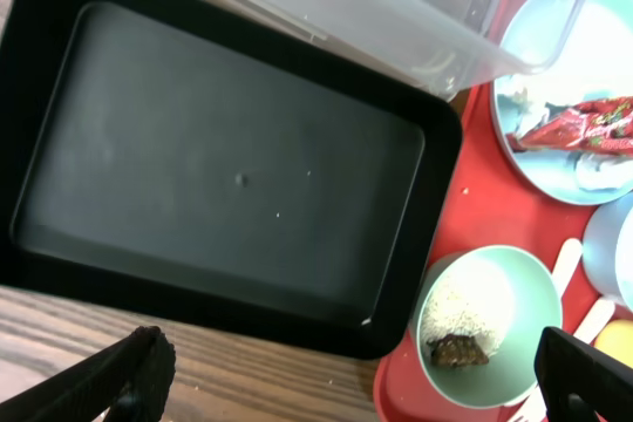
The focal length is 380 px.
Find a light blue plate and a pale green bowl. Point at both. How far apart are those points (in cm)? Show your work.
Light blue plate: at (616, 63), depth ≈ 33.6 cm
Pale green bowl: at (496, 385), depth ≈ 28.6 cm
Gap in the image plane ≈ 29.2 cm
Depth gap = 33.6 - 28.6 = 5.0 cm
Straight-line distance = sqrt(gap in the image plane^2 + depth gap^2) = sqrt(29.2^2 + 5.0^2) = 29.6 cm
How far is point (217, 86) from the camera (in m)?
0.257
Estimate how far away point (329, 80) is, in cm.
27.0
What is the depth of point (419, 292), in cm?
26.4
